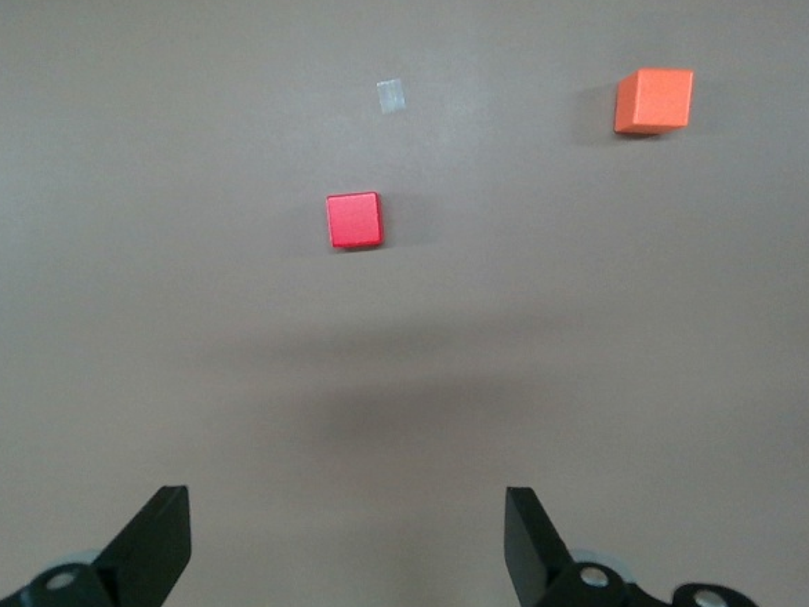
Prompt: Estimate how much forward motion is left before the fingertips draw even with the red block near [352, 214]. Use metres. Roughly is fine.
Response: 0.35

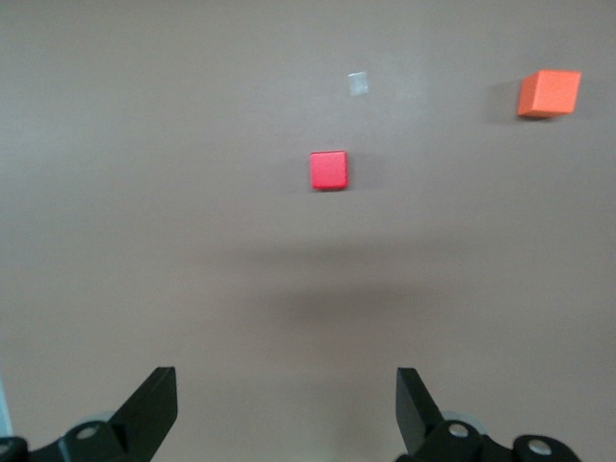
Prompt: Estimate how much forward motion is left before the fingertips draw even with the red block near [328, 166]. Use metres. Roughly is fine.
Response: 0.35

